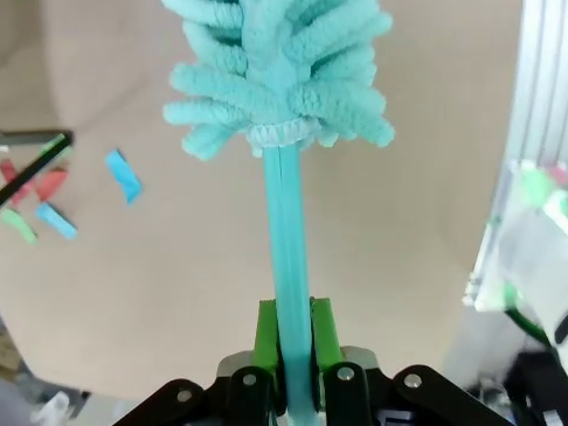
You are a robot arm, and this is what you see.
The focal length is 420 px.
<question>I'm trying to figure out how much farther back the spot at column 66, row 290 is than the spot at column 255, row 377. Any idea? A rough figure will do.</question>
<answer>35 centimetres</answer>
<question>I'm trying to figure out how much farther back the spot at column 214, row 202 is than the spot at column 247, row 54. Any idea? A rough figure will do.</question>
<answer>30 centimetres</answer>
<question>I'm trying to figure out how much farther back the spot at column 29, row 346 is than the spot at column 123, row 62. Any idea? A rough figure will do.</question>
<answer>20 centimetres</answer>
